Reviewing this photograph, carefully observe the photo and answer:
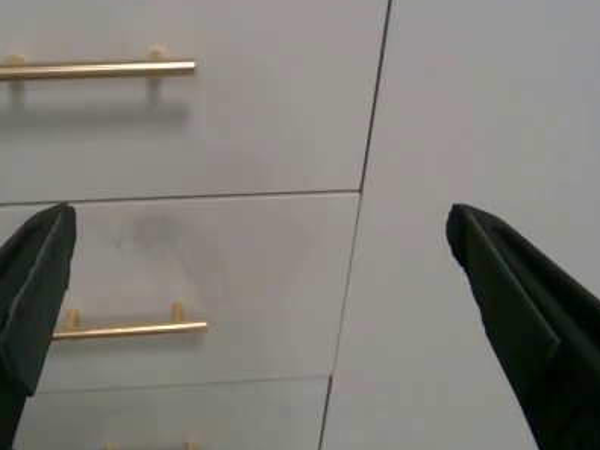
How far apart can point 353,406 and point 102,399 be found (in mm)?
302

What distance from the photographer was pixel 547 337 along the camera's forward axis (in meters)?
0.09

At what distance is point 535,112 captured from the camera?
0.42m

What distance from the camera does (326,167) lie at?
40.0 cm

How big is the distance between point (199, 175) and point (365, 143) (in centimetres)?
13.2

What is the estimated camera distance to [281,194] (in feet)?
1.34

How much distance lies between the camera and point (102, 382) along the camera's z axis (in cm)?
49.5

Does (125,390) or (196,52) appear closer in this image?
(196,52)

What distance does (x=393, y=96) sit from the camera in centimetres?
37.8

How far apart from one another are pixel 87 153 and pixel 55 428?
0.37 metres

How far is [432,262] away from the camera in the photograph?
1.617 ft

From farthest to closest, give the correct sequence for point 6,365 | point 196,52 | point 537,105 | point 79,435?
point 79,435 → point 537,105 → point 196,52 → point 6,365

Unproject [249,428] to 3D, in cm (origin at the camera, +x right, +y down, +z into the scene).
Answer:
(-6.4, 25.2, 60.5)

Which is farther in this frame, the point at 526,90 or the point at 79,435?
the point at 79,435

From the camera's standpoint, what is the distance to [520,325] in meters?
0.10

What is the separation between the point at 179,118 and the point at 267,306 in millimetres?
213

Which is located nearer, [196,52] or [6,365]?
[6,365]

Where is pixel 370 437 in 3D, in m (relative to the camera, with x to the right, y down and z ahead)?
(0.091, 0.283, 0.672)

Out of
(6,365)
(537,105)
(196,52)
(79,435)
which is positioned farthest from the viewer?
(79,435)

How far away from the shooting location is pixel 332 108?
14.59 inches

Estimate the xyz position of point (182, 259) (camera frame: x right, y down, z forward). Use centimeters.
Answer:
(-10.3, 3.0, 42.0)

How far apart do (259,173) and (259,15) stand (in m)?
0.12

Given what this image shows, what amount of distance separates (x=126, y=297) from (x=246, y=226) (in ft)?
0.43
